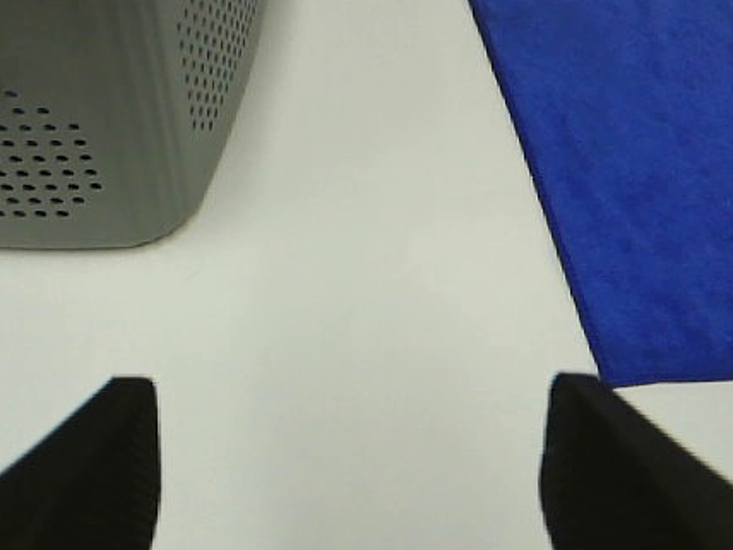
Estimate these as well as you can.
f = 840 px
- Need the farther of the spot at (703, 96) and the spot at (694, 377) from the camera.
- The spot at (703, 96)
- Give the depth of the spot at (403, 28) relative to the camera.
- 22.2 inches
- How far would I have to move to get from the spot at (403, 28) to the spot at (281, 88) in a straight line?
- 3.9 inches
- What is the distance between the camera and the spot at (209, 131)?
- 18.2 inches
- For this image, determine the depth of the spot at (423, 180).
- 19.0 inches
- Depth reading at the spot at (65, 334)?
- 16.6 inches
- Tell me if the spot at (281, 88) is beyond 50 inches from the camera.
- No
